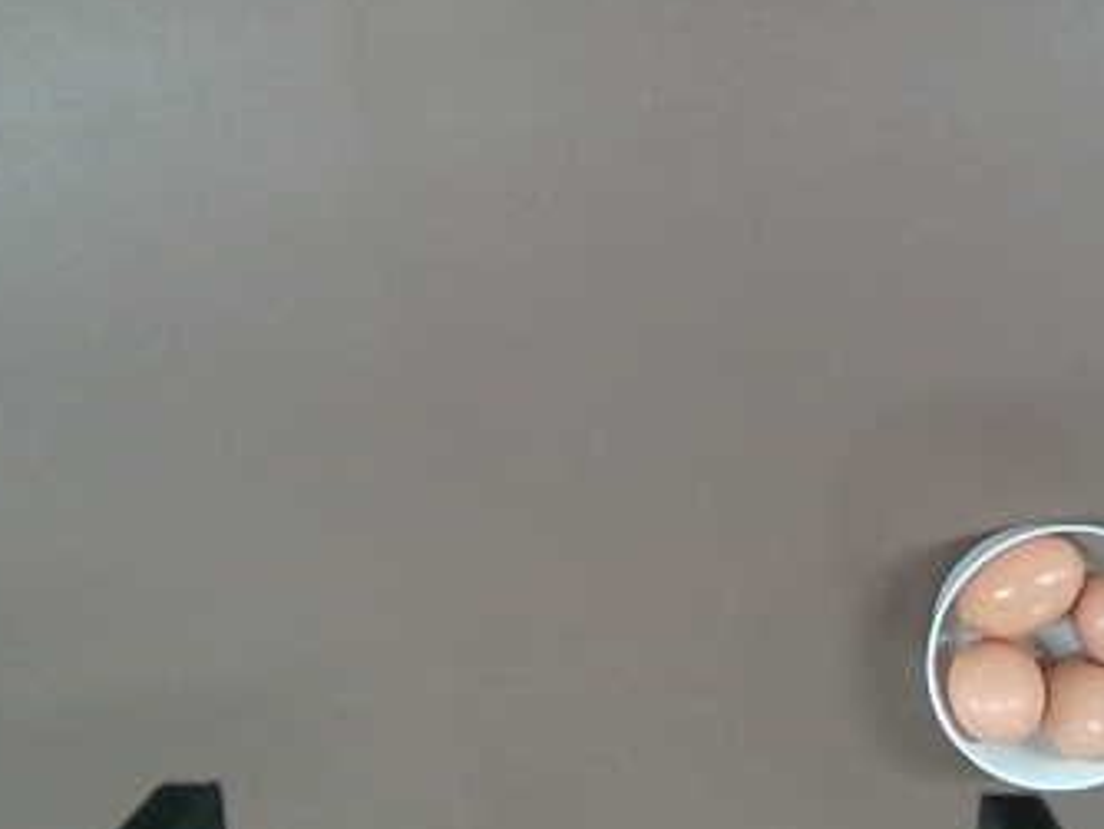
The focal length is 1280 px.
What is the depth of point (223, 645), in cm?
58.2
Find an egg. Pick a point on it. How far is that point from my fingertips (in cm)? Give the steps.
Where the fingertips would meet: pixel (614, 820), depth ≈ 16.4 cm
Egg: pixel (1026, 589), depth ≈ 54.4 cm
Ahead = object depth − fingertip depth = 54.4 − 16.4 = 38.0 cm
Right of the fingertips ≈ 15.0 cm
Down from the fingertips ≈ 4.0 cm
Distance = √(ahead² + right² + down²) = √(38.0² + 15.0² + 4.0²) = 41.0 cm
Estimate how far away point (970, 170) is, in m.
0.558
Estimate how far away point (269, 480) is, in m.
0.572
